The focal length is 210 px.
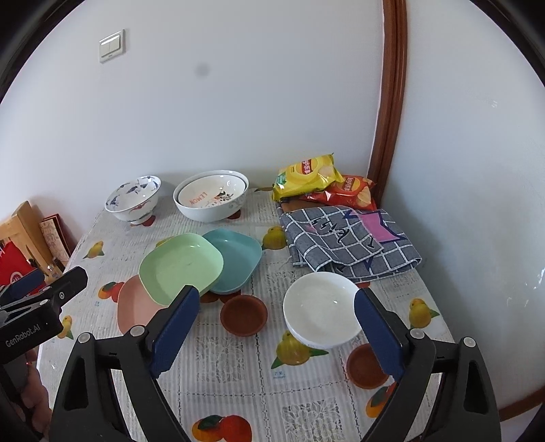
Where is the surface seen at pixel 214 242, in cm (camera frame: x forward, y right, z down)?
(43.4, -13.3, 2.2)

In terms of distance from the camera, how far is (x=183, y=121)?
481 millimetres

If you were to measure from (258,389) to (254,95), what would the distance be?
2.082 ft

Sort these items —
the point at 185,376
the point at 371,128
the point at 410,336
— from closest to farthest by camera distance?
the point at 410,336
the point at 185,376
the point at 371,128

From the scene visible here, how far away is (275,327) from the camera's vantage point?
310 millimetres

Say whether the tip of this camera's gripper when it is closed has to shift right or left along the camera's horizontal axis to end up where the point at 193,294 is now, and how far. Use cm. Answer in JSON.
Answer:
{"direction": "left", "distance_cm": 4.5}

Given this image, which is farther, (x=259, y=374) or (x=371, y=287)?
(x=371, y=287)

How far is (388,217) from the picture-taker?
46.4 centimetres

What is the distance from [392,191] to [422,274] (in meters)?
0.286

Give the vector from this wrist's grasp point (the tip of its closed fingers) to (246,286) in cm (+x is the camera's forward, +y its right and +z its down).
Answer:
(23.6, -5.5, 6.1)

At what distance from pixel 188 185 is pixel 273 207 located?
243 millimetres

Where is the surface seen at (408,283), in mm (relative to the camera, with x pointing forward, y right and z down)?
(361, 271, 106)

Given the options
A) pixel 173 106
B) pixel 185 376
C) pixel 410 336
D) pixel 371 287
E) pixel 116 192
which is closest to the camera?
pixel 410 336

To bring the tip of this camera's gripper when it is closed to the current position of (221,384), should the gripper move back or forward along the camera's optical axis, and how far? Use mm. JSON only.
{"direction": "forward", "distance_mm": 104}

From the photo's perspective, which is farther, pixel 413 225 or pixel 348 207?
pixel 413 225

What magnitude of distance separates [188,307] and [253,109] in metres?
0.550

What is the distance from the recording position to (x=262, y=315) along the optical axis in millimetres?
298

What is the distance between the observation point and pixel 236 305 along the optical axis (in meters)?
0.314

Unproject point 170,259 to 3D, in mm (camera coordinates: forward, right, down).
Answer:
(358, -200, 51)

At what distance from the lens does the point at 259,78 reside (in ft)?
1.458

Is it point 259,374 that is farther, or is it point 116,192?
point 116,192

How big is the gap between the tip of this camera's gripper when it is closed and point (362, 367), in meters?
0.224

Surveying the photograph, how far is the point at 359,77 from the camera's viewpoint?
1.508 ft

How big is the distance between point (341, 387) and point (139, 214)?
56.2 centimetres

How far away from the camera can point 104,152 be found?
0.463 m

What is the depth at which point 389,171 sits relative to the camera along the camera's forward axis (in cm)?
61.3

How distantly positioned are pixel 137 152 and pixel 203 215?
1.080 feet
